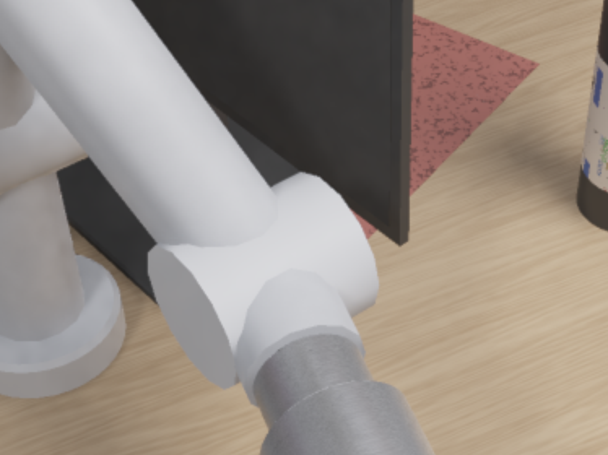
The picture puts the surface at (25, 394) at a depth of 93.4 centimetres.
The depth of the surface at (587, 62) is 119.0 centimetres.
Of the surface at (49, 351) and the surface at (257, 265), the one nearer the lens is the surface at (257, 265).
Seen from the camera, the surface at (41, 208) lies at a depth of 86.4 centimetres.
